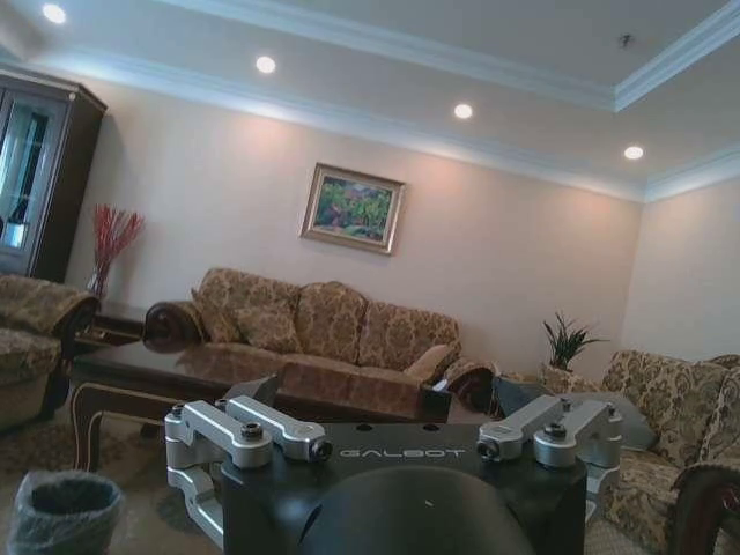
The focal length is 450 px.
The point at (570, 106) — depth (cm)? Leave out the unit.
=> 314.0
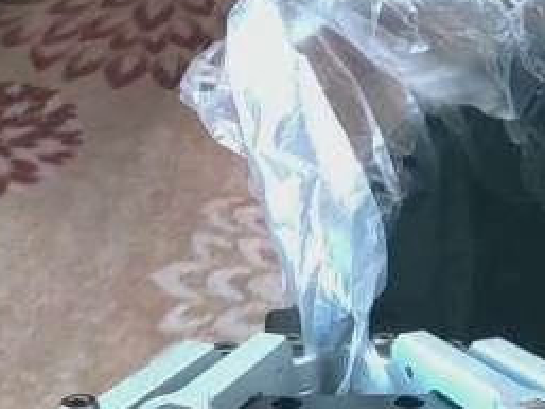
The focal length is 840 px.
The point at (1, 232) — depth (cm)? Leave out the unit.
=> 84.8
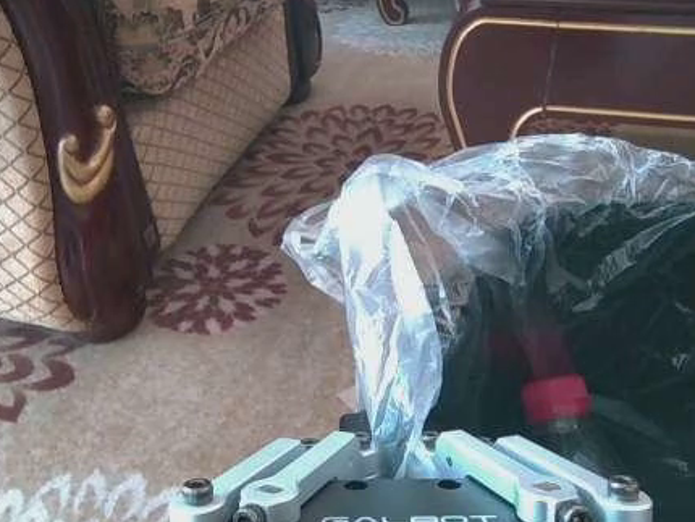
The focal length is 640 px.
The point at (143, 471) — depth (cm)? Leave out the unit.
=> 72.5
